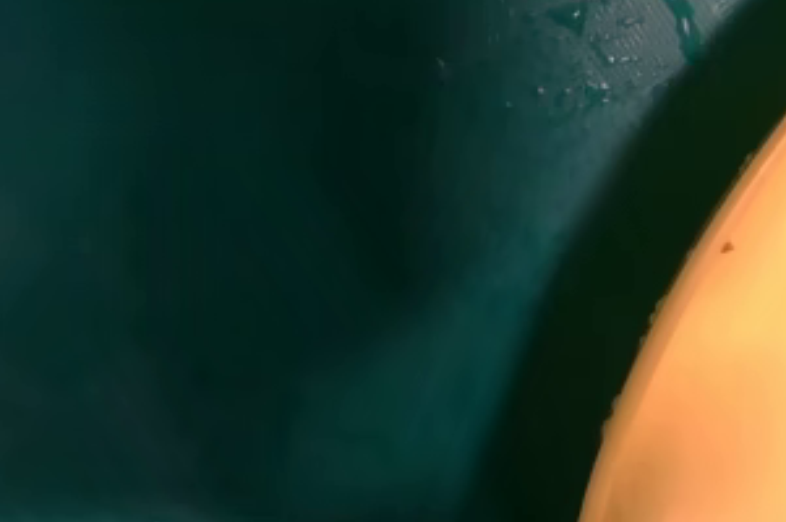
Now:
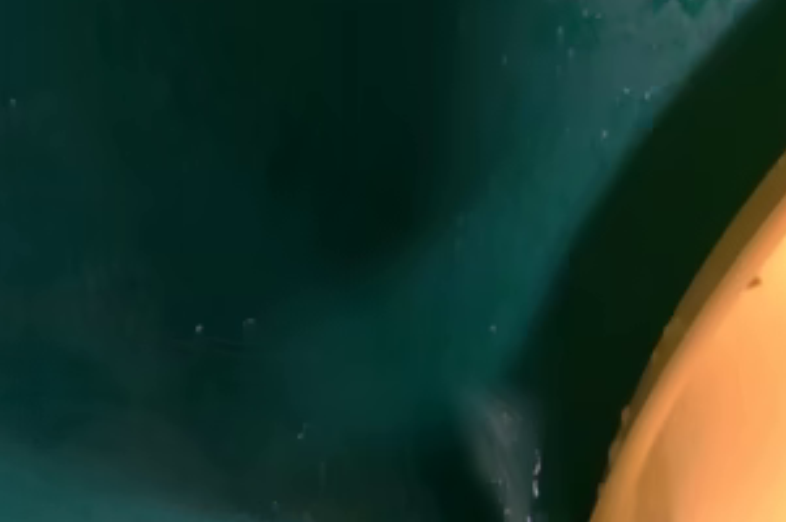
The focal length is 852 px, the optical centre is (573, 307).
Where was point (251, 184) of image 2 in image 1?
[263, 439]
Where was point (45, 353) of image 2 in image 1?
out of view
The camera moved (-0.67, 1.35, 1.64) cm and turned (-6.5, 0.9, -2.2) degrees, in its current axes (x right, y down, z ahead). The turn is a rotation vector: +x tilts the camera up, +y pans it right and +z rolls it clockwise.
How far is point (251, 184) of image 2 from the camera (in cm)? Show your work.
In image 1: (263, 439)
Lens distortion: small
With the camera's turn undone = (263, 439) rotated by (6.5, -0.9, 2.2) degrees = (248, 330)
Parallax in y = 330 - 184 = 146 px
Pixels from centre = 330 - 307 = 23 px
Depth = (focal length * move down - pixels from centre * move ahead) / parallax = (852 * 1.35 - 23 * 1.64) / 146 = (1150.2 - 37.72) / 146 = 1112.48 / 146 = 7.6 cm
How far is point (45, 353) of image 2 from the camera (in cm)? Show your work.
In image 1: out of view, so can't triangulate
Estimated depth ~ 8.0 cm
